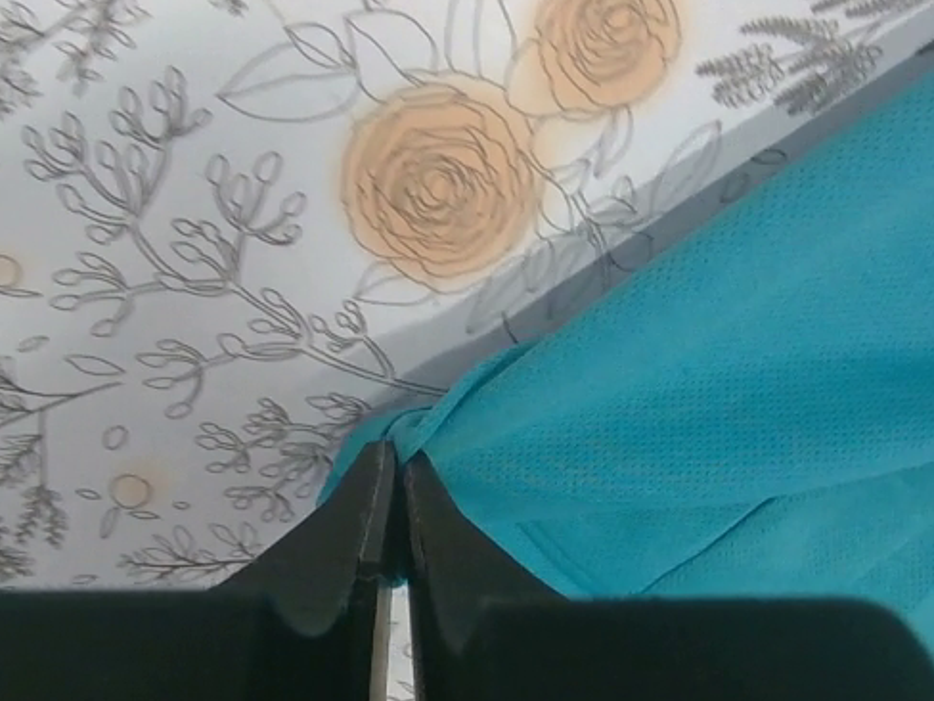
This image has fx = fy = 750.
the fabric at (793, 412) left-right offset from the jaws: 81 mm right
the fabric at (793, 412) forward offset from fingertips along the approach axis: 9 mm
